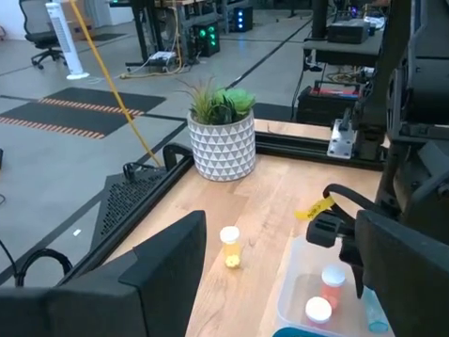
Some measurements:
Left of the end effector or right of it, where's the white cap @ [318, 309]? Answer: Right.
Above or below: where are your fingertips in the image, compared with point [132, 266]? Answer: Above.
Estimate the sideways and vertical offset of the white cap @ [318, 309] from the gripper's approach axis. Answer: Right: 5.6 cm, down: 18.7 cm.
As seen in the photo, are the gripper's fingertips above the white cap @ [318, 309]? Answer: Yes.
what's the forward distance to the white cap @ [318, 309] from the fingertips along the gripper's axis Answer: Approx. 15.2 cm.
